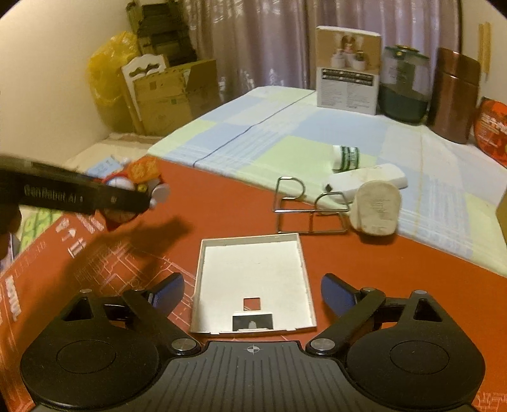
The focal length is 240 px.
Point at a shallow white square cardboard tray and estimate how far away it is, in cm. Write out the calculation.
Pixel: (253, 274)
Edges: (194, 289), (308, 281)
Apparent span = √((308 − 194)² + (289 − 281)²) = 114 px
Actual span ≈ 9.1 cm
Distance = focal length × actual span ÷ apparent span = 240 × 9.1 ÷ 114 = 19.2 cm
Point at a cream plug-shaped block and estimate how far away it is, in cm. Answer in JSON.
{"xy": [375, 208], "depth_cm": 19.1}
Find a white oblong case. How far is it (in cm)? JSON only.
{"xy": [388, 172], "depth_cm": 25.0}
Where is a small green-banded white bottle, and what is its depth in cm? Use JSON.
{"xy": [347, 157], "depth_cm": 26.6}
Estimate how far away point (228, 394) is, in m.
0.041
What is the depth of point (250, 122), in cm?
42.2
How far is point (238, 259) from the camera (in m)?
0.203
